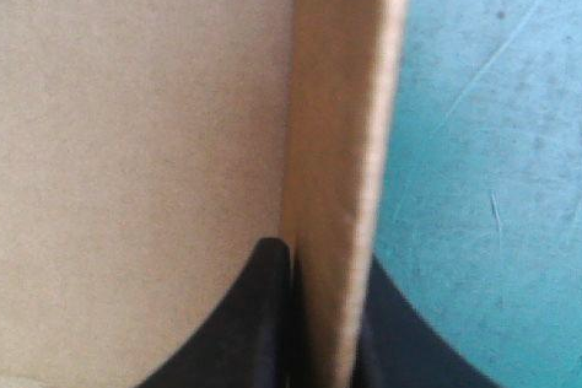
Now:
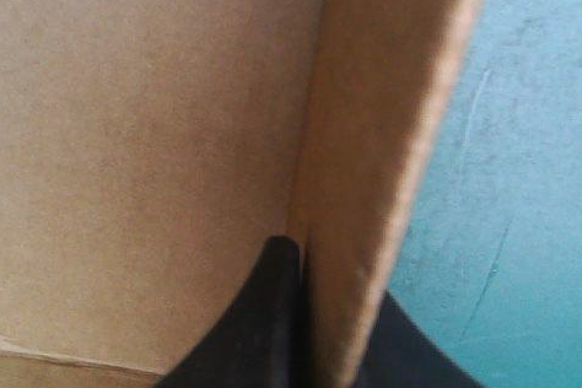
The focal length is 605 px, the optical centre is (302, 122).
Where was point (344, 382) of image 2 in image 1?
on the gripper
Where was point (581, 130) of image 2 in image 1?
out of view
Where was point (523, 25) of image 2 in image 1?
out of view
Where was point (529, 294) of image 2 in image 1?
out of view
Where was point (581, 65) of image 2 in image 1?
out of view
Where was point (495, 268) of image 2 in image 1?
out of view
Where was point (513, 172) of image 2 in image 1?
out of view
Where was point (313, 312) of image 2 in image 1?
on the gripper
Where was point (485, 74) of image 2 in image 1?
out of view
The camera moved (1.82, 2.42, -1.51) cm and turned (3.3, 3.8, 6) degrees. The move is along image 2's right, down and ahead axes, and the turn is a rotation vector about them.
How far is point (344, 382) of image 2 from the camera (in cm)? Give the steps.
Match in image 1: it moves with the camera, so can't triangulate
Estimated depth ≈ 7.5 cm
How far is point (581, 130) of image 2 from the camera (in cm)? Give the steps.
Match in image 1: out of view, so can't triangulate
Estimated depth ≈ 19.6 cm
